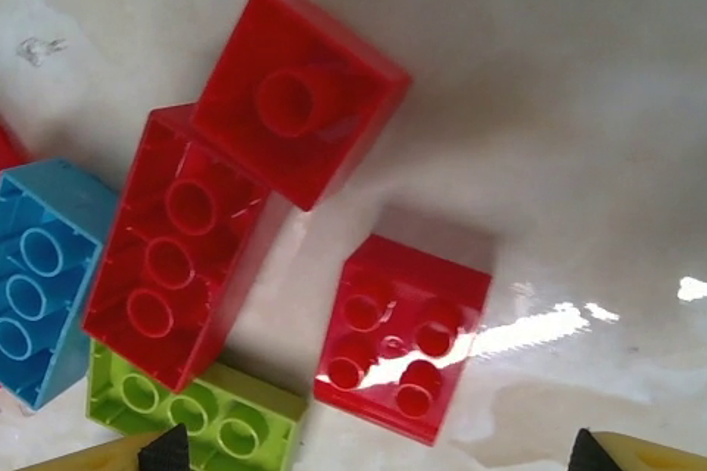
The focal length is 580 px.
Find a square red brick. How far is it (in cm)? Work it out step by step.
Location: (402, 339)
Edge pixels: (367, 419), (426, 253)
Span in pixels = sqrt((426 - 367)^2 + (419 - 253)^2) = 176 px
Real span ≈ 4.2 cm
Depth = focal length * real span / span in pixels = 580 * 4.2 / 176 = 13.8 cm
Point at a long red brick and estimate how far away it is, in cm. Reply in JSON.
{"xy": [181, 265], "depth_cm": 13.7}
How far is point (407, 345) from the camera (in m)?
0.126
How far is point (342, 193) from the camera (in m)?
0.140
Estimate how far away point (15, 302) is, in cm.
15.4
